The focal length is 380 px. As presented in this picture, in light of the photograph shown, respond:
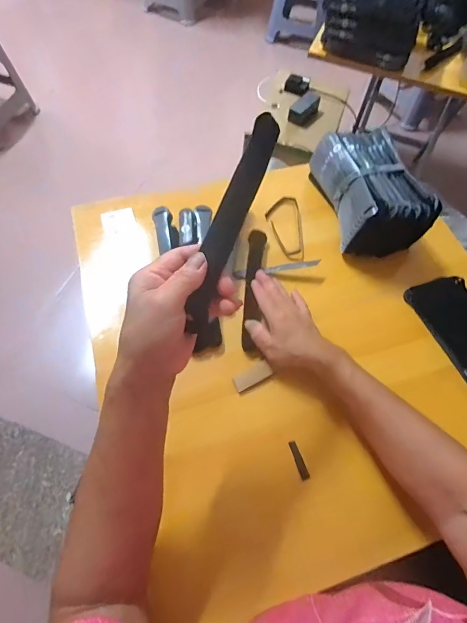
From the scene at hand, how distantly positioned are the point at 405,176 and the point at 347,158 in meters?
0.091

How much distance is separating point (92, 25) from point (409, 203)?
241.5 cm

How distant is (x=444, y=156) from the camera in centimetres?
162.7

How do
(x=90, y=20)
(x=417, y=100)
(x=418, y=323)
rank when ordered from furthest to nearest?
(x=90, y=20), (x=417, y=100), (x=418, y=323)

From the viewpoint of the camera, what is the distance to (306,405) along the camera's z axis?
0.469 m

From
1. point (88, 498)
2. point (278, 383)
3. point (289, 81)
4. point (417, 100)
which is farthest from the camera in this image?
point (417, 100)

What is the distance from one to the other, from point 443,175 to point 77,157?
4.414 feet

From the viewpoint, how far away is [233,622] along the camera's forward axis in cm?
36.4

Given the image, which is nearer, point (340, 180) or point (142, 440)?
point (142, 440)

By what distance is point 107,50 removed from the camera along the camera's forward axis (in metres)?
2.201

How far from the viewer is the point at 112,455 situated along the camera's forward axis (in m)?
0.291

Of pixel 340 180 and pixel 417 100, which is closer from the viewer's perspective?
pixel 340 180

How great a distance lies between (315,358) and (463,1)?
3.673ft

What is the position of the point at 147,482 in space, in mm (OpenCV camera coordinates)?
(-72, 142, 317)

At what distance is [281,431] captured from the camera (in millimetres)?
458

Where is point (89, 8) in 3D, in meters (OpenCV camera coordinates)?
(-0.792, -1.665, 2.093)

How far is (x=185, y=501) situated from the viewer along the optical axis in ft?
1.323

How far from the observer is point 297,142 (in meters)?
1.203

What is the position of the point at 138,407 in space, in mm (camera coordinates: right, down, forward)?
(-74, 75, 298)

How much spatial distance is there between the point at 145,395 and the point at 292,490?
0.234 metres

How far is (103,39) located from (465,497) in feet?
8.838

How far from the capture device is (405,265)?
1.955 feet

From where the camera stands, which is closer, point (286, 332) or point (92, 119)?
point (286, 332)
